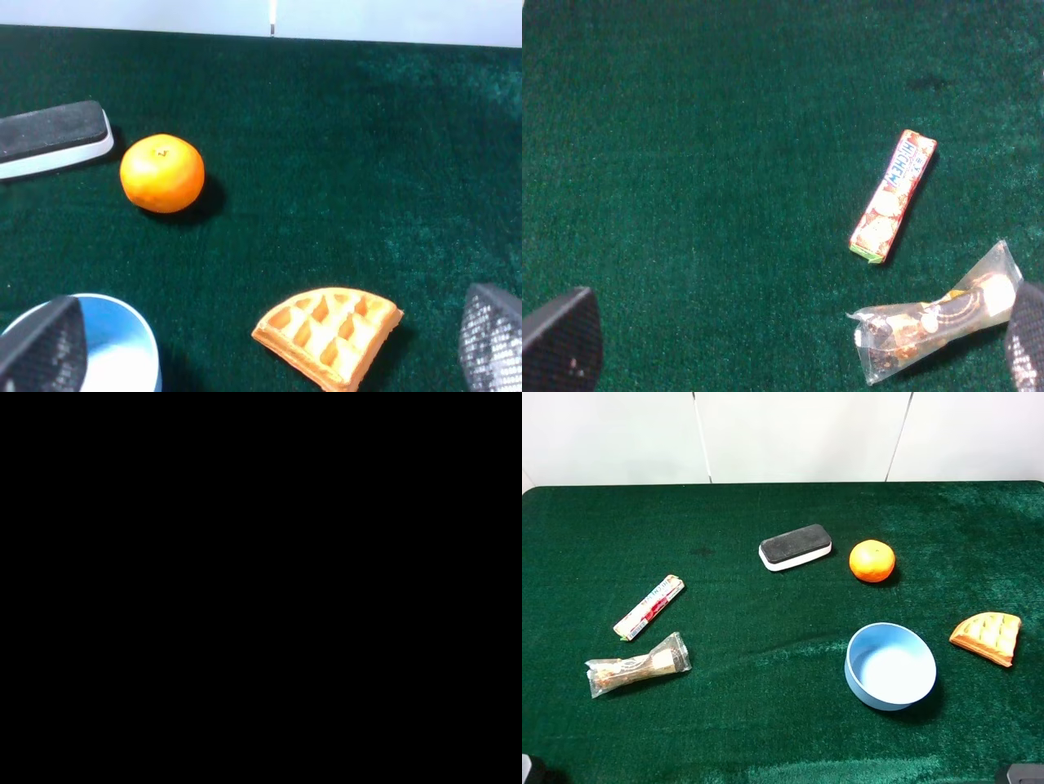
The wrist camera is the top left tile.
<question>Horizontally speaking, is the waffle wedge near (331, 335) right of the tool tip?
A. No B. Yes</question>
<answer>B</answer>
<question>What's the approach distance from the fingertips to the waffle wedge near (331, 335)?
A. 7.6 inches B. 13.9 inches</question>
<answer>A</answer>
